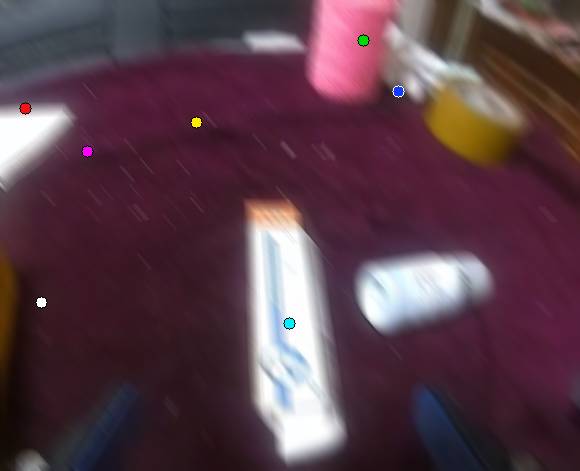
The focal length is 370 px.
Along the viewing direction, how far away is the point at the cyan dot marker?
17.3 cm
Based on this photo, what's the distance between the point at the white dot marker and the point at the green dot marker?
36.2 cm
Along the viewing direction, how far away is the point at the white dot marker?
18.3 cm
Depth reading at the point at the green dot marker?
34.0 cm
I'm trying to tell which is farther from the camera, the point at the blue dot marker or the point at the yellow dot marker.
The point at the blue dot marker
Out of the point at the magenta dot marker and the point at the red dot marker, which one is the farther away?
The point at the red dot marker
